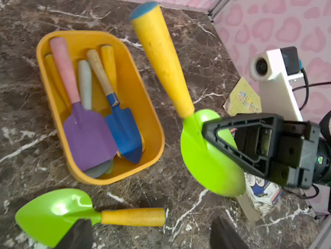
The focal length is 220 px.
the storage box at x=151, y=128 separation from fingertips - 11.8 inches
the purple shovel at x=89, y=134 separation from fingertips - 10.8 inches
